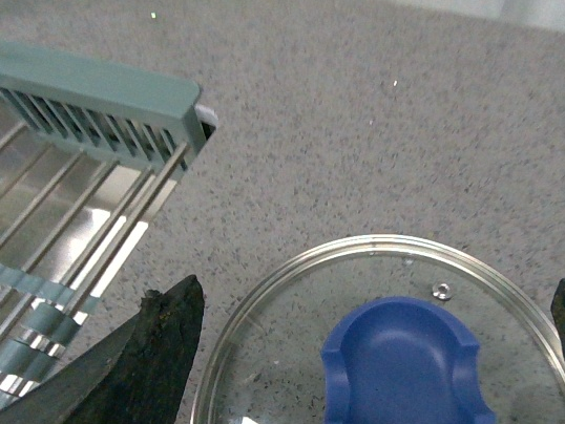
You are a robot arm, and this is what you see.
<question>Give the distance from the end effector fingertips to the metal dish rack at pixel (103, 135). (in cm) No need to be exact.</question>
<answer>33 cm</answer>
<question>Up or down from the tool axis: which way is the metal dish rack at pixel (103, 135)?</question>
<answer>down</answer>
